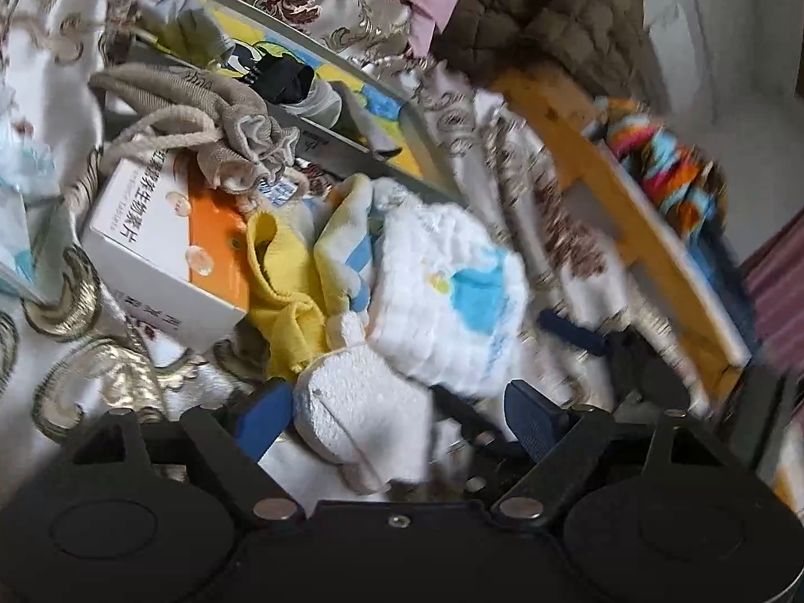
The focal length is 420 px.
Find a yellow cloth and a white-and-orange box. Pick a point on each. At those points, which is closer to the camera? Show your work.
Yellow cloth: at (283, 277), depth ≈ 17.2 cm
White-and-orange box: at (164, 240), depth ≈ 14.3 cm
Depths: 14.3 < 17.2
Closer: white-and-orange box
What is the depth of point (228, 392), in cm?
15.8
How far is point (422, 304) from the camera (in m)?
0.22
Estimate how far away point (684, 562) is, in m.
0.04
